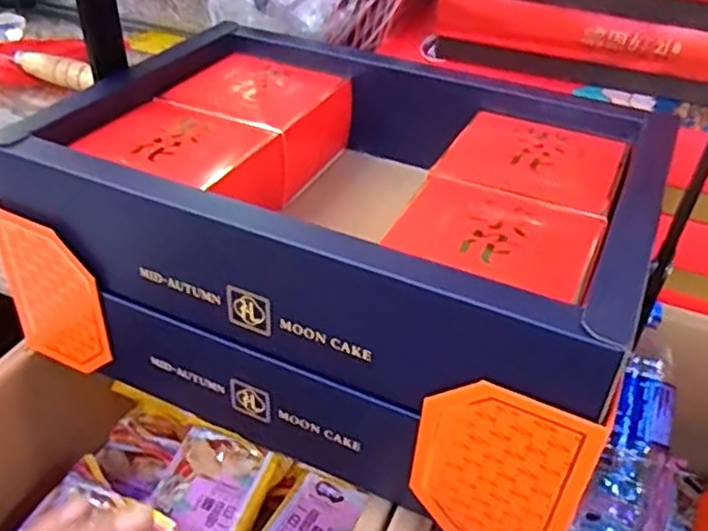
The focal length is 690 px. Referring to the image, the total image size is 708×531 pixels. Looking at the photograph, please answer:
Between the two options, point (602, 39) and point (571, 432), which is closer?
point (571, 432)

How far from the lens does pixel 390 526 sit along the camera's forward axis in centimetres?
39.2

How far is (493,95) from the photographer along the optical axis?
1.668 feet

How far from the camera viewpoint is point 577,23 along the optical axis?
0.518 meters

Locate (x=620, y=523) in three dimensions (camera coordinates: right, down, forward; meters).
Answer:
(0.189, 0.183, 0.495)

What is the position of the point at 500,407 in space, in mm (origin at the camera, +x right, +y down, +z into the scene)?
(67, 65, 318)

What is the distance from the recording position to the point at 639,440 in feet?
1.635

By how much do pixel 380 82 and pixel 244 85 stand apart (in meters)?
0.104

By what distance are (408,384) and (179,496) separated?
0.270 m

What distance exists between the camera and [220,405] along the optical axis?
1.411ft

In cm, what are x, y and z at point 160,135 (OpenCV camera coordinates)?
(-12.4, -8.4, 43.9)

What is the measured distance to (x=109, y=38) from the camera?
46.5 cm

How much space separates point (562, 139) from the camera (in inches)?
18.16

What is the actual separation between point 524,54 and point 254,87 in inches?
8.66

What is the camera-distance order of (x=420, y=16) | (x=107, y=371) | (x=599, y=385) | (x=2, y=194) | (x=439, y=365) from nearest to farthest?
(x=599, y=385) → (x=439, y=365) → (x=2, y=194) → (x=107, y=371) → (x=420, y=16)

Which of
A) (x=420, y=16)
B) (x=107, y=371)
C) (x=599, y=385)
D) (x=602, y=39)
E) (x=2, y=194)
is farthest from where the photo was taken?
(x=420, y=16)

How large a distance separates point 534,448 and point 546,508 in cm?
3.9

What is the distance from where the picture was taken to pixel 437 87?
52.1 cm

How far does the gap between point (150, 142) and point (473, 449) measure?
0.268 meters

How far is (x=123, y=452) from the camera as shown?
59.2 cm

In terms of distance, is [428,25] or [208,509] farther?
[428,25]

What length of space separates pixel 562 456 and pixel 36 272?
32.2cm

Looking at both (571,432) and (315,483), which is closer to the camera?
(571,432)
